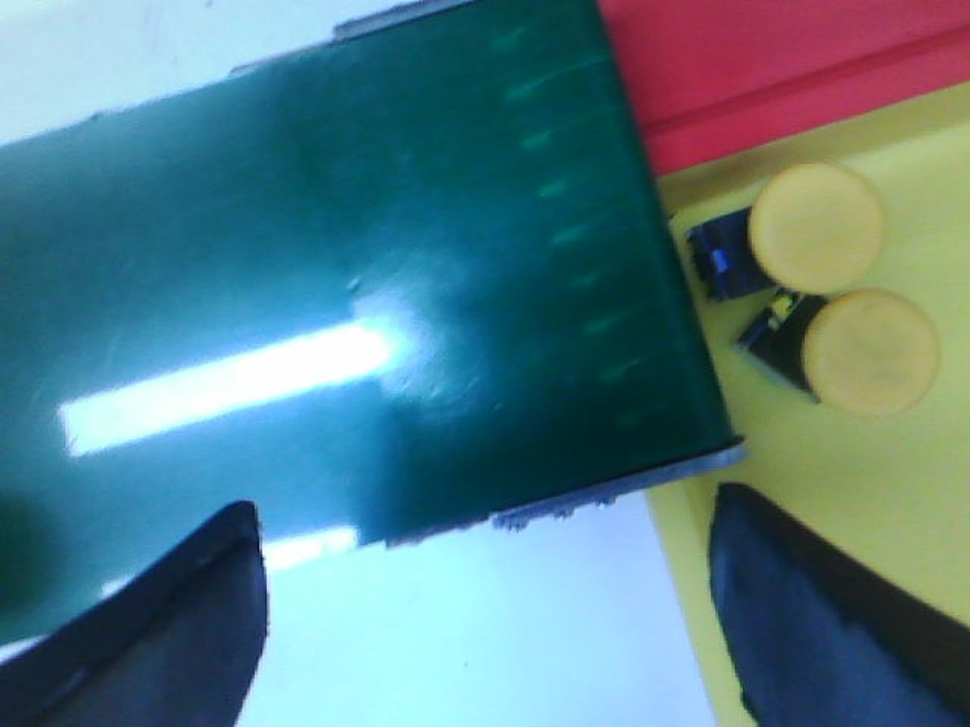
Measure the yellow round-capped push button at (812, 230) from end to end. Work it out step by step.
Physical size: about 3.6 cm
Endpoints: (769, 274), (863, 180)
Size in the image = sqrt((863 - 769)^2 + (274 - 180)^2) = 133 px
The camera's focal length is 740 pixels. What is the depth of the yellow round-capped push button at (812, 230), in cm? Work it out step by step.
Depth = focal length * physical size / size in the image = 740 * 3.6 / 133 = 20.0 cm
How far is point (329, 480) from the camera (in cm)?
21.9
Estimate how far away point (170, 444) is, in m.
0.219
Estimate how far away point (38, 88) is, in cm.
28.9
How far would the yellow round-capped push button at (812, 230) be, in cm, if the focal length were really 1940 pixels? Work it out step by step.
Depth = focal length * physical size / size in the image = 1940 * 3.6 / 133 = 52.5 cm
